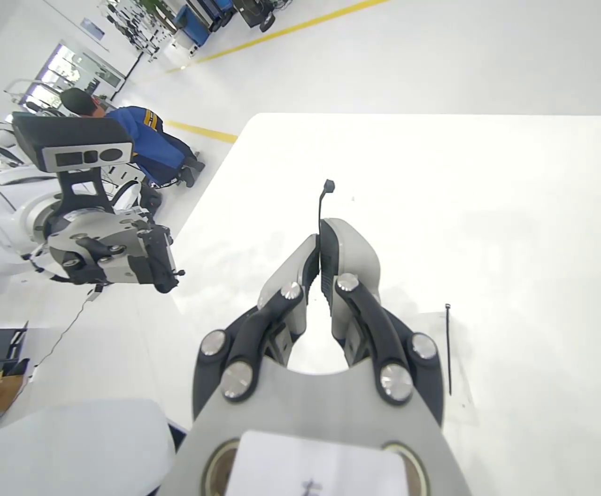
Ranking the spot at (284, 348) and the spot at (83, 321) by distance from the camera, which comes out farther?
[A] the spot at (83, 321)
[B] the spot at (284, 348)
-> [A]
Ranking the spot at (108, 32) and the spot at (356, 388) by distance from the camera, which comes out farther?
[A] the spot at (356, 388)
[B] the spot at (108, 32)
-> [B]
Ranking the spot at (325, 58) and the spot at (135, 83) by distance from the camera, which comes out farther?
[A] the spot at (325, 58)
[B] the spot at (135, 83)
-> [B]
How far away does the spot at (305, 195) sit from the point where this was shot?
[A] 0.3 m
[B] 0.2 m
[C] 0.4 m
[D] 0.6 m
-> [C]
